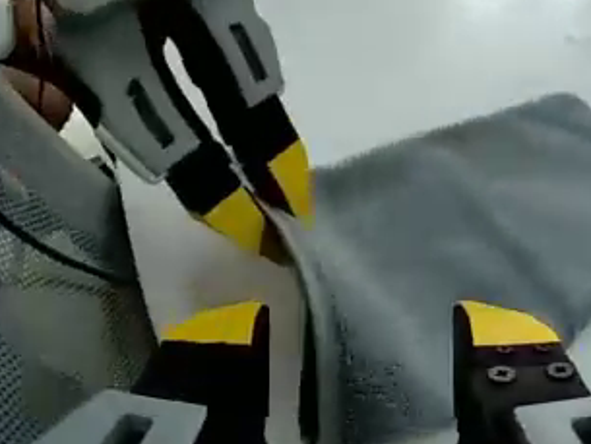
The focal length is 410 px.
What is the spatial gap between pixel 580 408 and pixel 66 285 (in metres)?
0.237

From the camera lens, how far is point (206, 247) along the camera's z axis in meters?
0.255

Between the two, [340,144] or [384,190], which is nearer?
[384,190]

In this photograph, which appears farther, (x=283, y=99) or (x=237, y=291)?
(x=283, y=99)

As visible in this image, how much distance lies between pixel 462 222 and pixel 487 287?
0.169 feet

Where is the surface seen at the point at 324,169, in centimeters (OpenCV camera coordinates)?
(2.0, -3.6, 28.1)

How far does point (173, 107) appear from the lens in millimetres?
142

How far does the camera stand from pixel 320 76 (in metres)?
0.358

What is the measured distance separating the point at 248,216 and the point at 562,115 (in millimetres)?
298

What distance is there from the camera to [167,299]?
0.764 feet

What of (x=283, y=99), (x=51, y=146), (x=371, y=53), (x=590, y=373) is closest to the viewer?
(x=590, y=373)

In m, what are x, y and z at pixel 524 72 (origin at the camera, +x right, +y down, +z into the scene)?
(0.245, -0.152, 0.367)

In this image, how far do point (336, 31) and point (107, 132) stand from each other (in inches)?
13.68

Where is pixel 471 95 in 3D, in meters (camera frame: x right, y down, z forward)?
(0.163, -0.113, 0.340)

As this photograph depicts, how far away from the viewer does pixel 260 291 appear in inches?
9.30

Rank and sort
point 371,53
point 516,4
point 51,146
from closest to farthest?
point 51,146 → point 371,53 → point 516,4

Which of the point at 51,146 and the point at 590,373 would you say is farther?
the point at 51,146

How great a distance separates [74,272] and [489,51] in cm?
44.8

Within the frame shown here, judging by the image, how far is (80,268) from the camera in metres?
0.218

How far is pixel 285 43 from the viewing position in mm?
395

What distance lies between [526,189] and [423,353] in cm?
15.5

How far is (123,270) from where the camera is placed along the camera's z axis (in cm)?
25.1

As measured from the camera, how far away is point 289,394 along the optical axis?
203 mm
